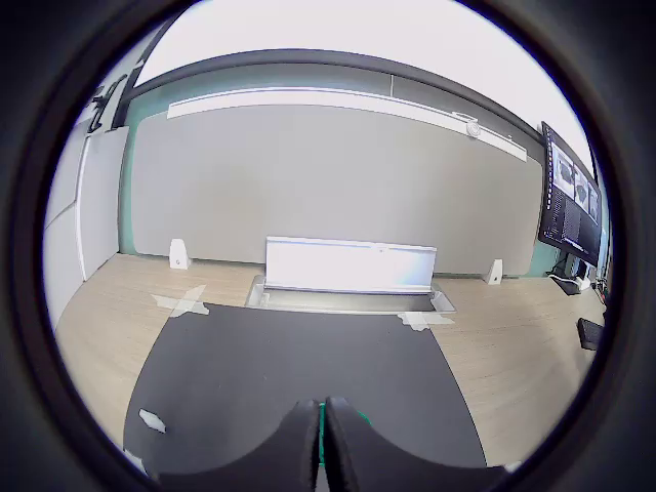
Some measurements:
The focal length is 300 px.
nearer of the surface at <524, 183> and the surface at <359, 342>: surface at <359, 342>
nearer of the surface at <157, 237> and the surface at <271, 92>: surface at <271, 92>
nearer of the surface at <210, 54> and the surface at <474, 257>: surface at <210, 54>
the surface at <388, 213> observed depth (centimetres): 51
the surface at <271, 92> to the surface at <474, 257> straight line (centimetres): 52
